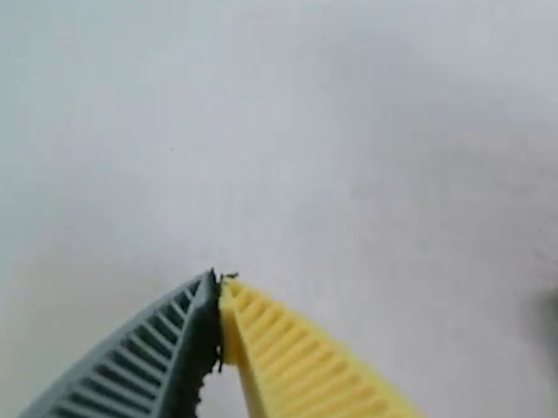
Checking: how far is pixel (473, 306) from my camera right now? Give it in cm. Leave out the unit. 19.4
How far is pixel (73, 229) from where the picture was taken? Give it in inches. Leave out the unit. 9.0
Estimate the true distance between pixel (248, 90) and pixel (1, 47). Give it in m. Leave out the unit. 0.145
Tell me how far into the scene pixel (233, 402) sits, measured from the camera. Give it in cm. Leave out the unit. 19.0
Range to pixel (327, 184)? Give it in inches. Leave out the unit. 8.8
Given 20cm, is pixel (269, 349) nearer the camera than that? yes
